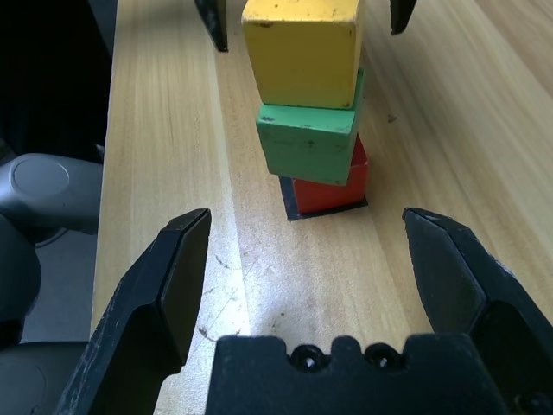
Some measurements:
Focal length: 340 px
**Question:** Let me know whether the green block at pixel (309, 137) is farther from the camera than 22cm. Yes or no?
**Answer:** No

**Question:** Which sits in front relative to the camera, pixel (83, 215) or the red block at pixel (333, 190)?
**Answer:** The red block at pixel (333, 190)

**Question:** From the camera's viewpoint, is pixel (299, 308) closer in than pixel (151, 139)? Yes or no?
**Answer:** Yes

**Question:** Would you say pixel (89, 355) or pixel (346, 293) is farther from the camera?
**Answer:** Pixel (346, 293)

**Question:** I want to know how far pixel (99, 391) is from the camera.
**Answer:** 6.2cm

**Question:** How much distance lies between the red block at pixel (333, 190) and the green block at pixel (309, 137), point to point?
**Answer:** 5.2cm

